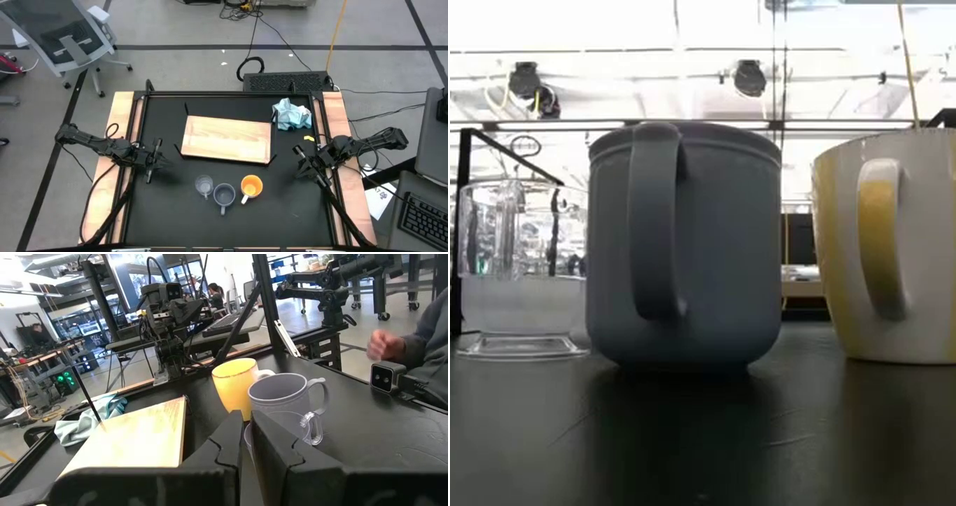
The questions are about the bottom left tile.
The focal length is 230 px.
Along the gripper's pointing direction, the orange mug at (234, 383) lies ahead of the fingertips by 27.1 cm.
